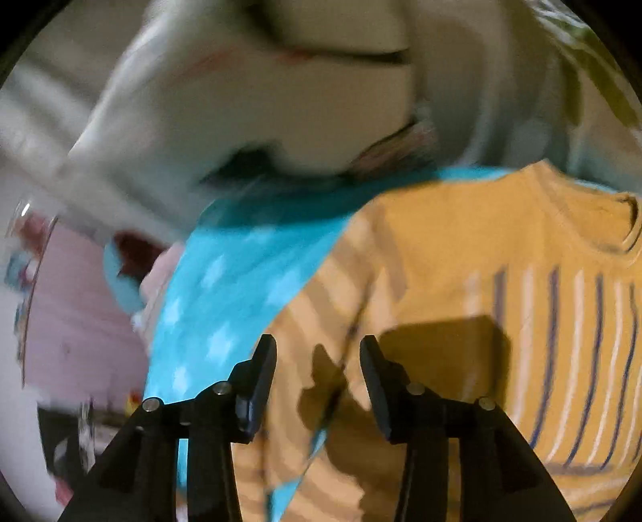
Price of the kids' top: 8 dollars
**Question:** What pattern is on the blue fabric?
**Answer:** white stars

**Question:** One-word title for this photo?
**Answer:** Laundry

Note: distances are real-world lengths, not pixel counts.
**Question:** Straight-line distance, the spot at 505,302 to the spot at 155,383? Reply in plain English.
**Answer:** It's about 18.1 in.

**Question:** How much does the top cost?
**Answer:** The top costs 8 dollars.

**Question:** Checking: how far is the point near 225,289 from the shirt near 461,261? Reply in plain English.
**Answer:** Looks like 10.3 in.

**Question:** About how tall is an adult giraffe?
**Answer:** about 5 metres

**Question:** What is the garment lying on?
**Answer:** It is lying on bright blue fabric.

